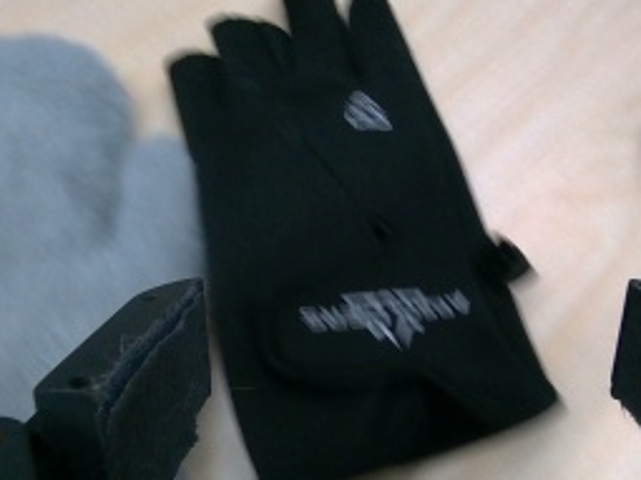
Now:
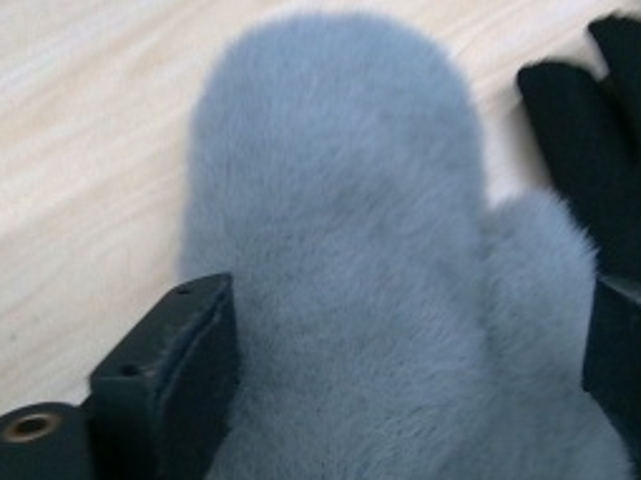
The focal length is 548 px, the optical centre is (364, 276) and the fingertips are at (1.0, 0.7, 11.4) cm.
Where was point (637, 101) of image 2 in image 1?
[227, 69]
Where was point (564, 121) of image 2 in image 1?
[189, 89]
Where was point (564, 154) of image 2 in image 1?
[187, 109]
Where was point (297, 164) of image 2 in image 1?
out of view
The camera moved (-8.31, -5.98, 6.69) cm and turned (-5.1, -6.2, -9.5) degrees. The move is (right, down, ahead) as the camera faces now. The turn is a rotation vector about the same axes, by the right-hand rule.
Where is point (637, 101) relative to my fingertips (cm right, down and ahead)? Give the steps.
In image 1: (227, 69)
Lens distortion: small
With the camera's turn undone = (227, 69) rotated by (5.1, 6.2, 9.5) degrees = (325, 0)
Disparity in x = 325 - 637 = -312 px
Pixels from centre = 325 - 364 = -39 px
Depth = (focal length * move right - pixels from centre * move ahead) / disparity = (548 * (-8.31) - (-39) * 6.69) / (-312) = (-4553.88 - (-260.91)) / (-312) = -4292.97 / (-312) = 13.8 cm
Right of the camera = (x - centre x) * depth / focal length = (637 - 364) * 13.8 / 548 = 6.9 cm
Down from the camera = (y - centre y) * depth / focal length = (101 - 276) * 13.8 / 548 = -4.4 cm
Offset = (right, down, depth) - fingertips = (6.9, -4.4, 13.8) - (1.0, 0.7, 11.4) = (5.9, -5.1, 2.4) cm
Would the fingertips close on that exact spot? no
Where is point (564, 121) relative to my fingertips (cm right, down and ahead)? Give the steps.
In image 1: (189, 89)
Lens distortion: small
With the camera's turn undone = (189, 89) rotated by (5.1, 6.2, 9.5) degrees = (284, 16)
Disparity in x = 284 - 564 = -280 px
Pixels from centre = 284 - 364 = -80 px
Depth = (focal length * move right - pixels from centre * move ahead) / disparity = (548 * (-8.31) - (-80) * 6.69) / (-280) = (-4553.88 - (-535.2)) / (-280) = -4018.68 / (-280) = 14.4 cm
Right of the camera = (x - centre x) * depth / focal length = (564 - 364) * 14.4 / 548 = 5.3 cm
Down from the camera = (y - centre y) * depth / focal length = (121 - 276) * 14.4 / 548 = -4.1 cm
Offset = (right, down, depth) - fingertips = (5.3, -4.1, 14.4) - (1.0, 0.7, 11.4) = (4.3, -4.8, 3.0) cm
Would the fingertips close on that exact spot? no
